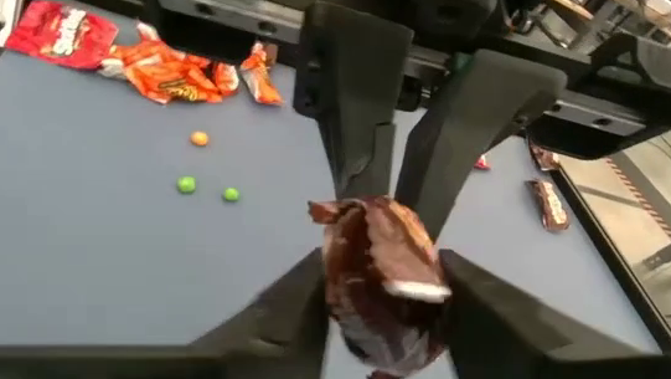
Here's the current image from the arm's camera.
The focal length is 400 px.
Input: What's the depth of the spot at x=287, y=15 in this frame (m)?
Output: 0.126m
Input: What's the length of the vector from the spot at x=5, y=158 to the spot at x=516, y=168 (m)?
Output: 0.612m
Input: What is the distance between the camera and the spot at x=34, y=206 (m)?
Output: 0.278m
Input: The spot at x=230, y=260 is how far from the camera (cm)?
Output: 31.3cm
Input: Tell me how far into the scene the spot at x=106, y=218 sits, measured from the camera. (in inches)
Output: 11.6in
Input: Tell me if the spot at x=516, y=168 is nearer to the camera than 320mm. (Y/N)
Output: N
